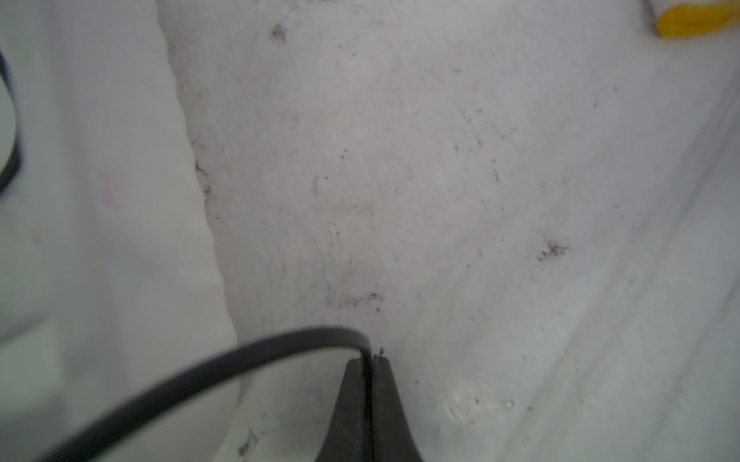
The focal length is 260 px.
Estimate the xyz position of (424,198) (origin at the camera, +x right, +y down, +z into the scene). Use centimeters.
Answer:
(2.4, -0.9, 10.6)

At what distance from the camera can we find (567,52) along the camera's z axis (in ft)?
0.379

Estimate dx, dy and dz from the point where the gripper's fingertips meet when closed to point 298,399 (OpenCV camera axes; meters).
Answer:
(-0.024, 0.010, 0.001)

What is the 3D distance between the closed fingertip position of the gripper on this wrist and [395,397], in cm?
2.4

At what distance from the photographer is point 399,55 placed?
0.113 meters

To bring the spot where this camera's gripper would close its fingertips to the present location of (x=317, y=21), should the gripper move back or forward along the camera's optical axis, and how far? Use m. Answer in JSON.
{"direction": "forward", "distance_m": 0.018}

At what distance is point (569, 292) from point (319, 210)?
10.4 cm

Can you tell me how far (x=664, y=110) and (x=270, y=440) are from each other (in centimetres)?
20.5

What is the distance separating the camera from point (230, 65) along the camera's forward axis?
0.108m

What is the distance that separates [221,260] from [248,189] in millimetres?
27

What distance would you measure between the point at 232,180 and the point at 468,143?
9.7cm

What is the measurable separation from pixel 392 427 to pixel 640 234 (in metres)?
0.123

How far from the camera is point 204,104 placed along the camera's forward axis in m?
0.105

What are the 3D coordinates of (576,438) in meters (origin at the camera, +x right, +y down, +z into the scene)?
(0.079, 0.076, 0.097)

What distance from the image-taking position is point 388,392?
0.074 meters

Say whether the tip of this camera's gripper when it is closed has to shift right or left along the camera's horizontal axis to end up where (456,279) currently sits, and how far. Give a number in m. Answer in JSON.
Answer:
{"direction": "right", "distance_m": 0.037}

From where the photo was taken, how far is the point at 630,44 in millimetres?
116

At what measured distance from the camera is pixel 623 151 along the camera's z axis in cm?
11.1

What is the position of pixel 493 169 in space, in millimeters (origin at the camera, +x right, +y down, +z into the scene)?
(54, -21, 108)

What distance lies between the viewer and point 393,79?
111 mm

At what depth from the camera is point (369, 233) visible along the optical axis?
0.103 meters

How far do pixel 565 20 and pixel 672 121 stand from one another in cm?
6.2
